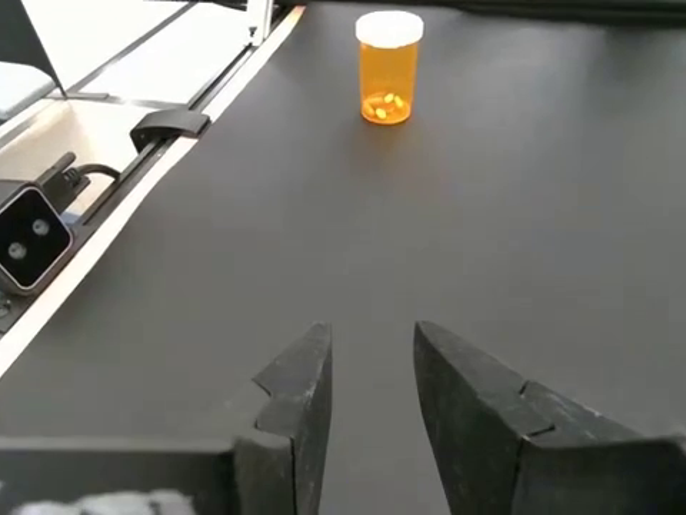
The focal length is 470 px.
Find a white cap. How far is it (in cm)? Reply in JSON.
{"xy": [388, 29], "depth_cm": 31.3}
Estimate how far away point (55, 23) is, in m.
2.261
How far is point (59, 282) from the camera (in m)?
0.258
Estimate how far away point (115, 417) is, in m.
0.204
